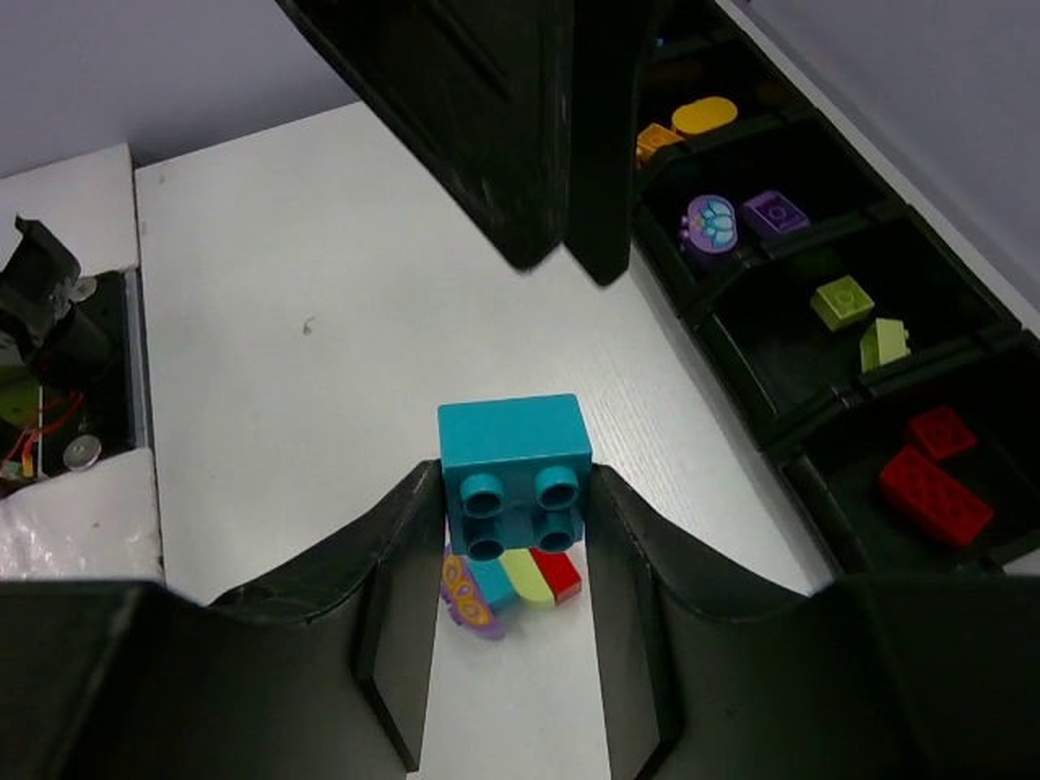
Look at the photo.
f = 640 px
### Identify whichever of the teal lego at (517,454) and the red lego at (918,488) lies farther from the camera.
the red lego

### Give your best guess for how wide the teal lego at (517,454) is. Use cm. Roughly is fine.
around 3cm

### open gripper how much for the red lego at (918,488) (cm)? Roughly is fine.
around 4cm

### In three-dimensional space, how far apart are the teal lego at (517,454) and the red lego at (918,488) (cm)? Roughly is fine.
around 40cm

